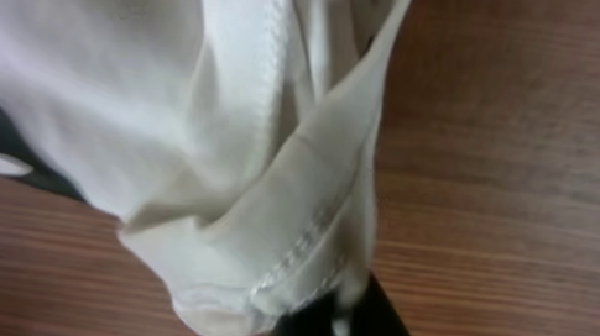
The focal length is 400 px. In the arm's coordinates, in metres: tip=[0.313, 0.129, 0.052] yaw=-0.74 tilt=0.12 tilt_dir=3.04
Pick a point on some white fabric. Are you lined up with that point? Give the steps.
White fabric: at (167, 30)
Going straight down, the gripper lands at: (363, 148)
Error right in the image: about -0.070 m
Error up in the image: about 0.041 m
Image right, in the arm's axes = (cos(yaw), sin(yaw)) = (cos(-0.74), sin(-0.74)) = (0.738, -0.674)
Image up, in the arm's axes = (-sin(yaw), cos(yaw)) = (0.674, 0.738)
Move = error right * image right + error up * image up = -0.070 * (0.738, -0.674) + 0.041 * (0.674, 0.738) = (-0.024, 0.077) m
New position = tip + move = (0.313, 0.129) + (-0.024, 0.077) = (0.289, 0.206) m
Distance to move = sqrt((-0.024)^2 + 0.077^2) = 0.081 m
Lined up (within 0.02 m)? 0.081 >= 0.02, so no
